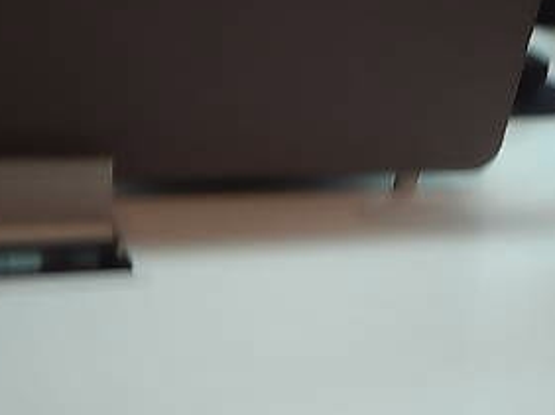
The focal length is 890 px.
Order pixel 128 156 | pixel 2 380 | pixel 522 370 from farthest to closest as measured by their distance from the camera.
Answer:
pixel 128 156, pixel 522 370, pixel 2 380

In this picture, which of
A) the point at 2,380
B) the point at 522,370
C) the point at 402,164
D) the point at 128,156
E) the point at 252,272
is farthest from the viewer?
the point at 402,164

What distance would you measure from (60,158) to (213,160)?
0.142 m

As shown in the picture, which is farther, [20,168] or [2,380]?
[20,168]

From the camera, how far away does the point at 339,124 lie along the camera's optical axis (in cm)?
87.9

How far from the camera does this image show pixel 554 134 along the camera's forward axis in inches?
47.22

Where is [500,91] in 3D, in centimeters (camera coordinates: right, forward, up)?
(23.1, 92.6, 12.0)

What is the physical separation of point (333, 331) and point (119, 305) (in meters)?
0.162

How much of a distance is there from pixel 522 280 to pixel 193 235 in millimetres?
294

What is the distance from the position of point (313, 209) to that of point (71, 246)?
24.5cm

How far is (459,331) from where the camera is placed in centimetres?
69.2

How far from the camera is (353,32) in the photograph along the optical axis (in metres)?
0.835

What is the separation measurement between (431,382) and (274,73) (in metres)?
0.339

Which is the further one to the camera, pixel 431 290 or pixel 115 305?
pixel 431 290

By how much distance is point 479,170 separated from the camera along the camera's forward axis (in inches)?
40.60

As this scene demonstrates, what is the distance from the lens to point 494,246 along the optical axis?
33.28 inches

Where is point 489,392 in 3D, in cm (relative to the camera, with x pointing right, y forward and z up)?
(15.0, 62.1, -13.1)

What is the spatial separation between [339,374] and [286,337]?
5.5cm

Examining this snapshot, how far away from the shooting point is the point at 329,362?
62.8 cm

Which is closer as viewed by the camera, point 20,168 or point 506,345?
point 506,345

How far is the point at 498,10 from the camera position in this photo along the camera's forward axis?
0.878m

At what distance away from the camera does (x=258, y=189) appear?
35.45 inches

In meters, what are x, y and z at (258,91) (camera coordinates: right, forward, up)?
(-0.017, 0.830, 0.106)
